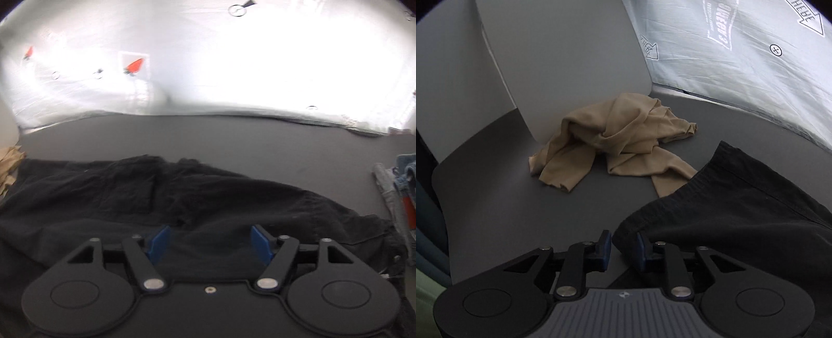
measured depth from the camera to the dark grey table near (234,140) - 43 centimetres
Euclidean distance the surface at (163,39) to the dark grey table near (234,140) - 29 centimetres
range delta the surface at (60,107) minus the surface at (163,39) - 17 centimetres
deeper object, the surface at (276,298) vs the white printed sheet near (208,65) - the white printed sheet near (208,65)
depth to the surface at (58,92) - 45 centimetres
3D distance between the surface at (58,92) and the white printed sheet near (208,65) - 53 centimetres
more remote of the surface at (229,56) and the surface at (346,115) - the surface at (346,115)
